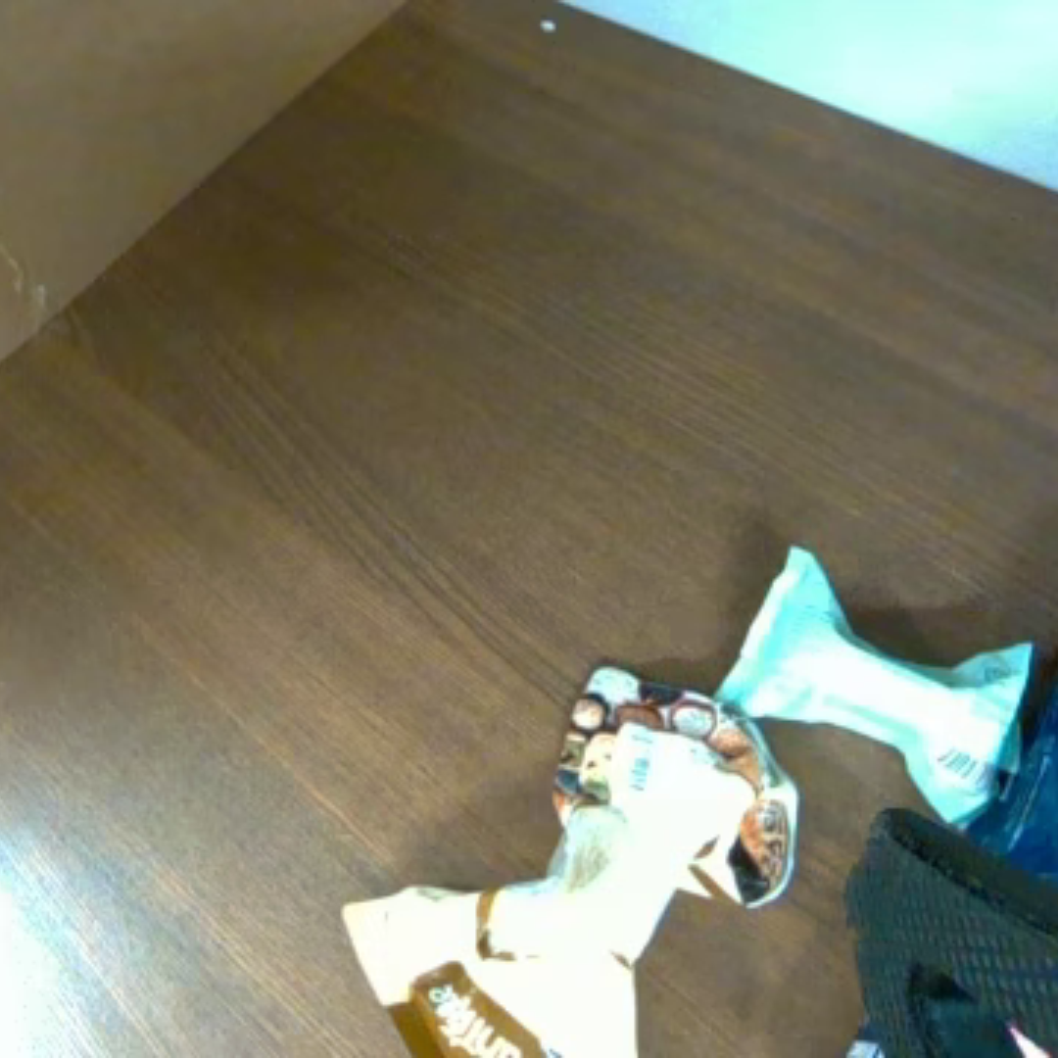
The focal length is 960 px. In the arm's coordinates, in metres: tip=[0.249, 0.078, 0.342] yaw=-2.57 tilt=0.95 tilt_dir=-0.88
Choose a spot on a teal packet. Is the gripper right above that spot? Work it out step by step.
Teal packet: at (815, 677)
Spot straight below the gripper: (515, 988)
Offset right in the picture ≈ 0.134 m
Offset up in the picture ≈ 0.120 m
Picture right, in the arm's axes = (cos(yaw), sin(yaw)) = (cos(-2.57), sin(-2.57)) = (-0.841, -0.541)
Picture up, in the arm's axes = (-sin(yaw), cos(yaw)) = (0.541, -0.841)
Move = offset right · picture right + offset up · picture up = 0.134 · (-0.841, -0.541) + 0.120 · (0.541, -0.841) = (-0.048, -0.173) m
New position = tip + move = (0.249, 0.078) + (-0.048, -0.173) = (0.201, -0.095) m
Distance to move = √((-0.048)² + (-0.173)²) = 0.180 m
Lined up (within 0.02 m)? 0.180 ≥ 0.02, so no
